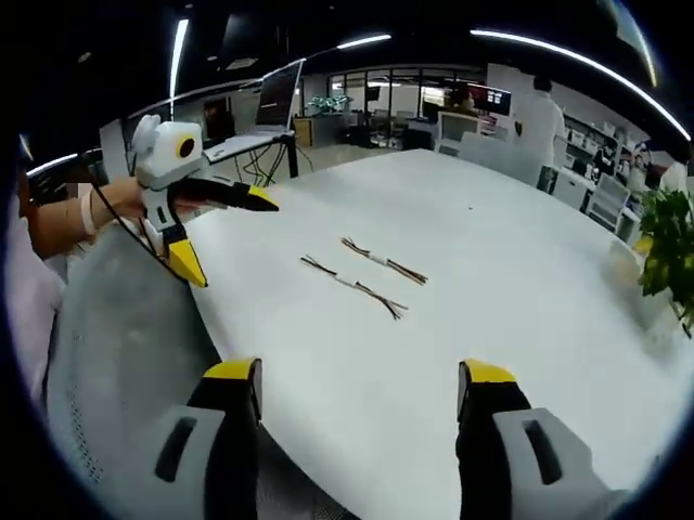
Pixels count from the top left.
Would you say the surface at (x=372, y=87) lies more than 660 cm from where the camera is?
no
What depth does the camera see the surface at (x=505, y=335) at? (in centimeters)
The surface at (x=505, y=335) sits about 23.4 cm away.
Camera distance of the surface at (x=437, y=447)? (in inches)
5.7 in from the camera.
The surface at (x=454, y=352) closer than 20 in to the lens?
yes
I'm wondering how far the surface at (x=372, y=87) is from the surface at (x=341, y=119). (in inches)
Roughly 43.2 in in a straight line.
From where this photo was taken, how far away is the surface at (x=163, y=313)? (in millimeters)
About 230 mm.
